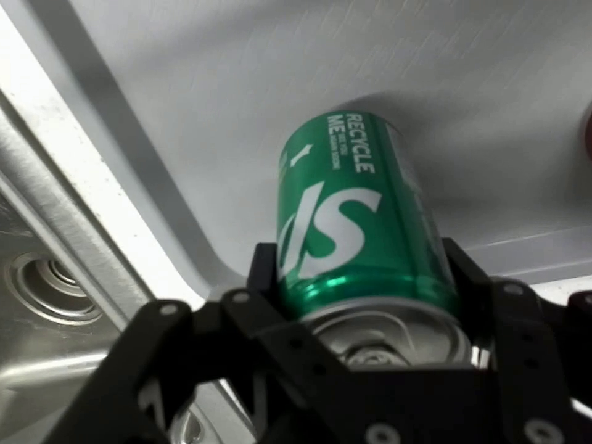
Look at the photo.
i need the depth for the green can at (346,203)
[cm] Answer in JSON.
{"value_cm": 14.8}
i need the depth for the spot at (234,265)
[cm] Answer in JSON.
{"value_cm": 27.3}
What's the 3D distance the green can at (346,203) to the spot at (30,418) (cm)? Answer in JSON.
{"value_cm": 57.1}
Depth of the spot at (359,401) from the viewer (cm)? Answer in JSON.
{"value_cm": 7.8}
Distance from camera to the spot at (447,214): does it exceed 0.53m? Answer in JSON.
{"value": false}
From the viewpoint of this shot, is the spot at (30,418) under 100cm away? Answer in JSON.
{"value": true}
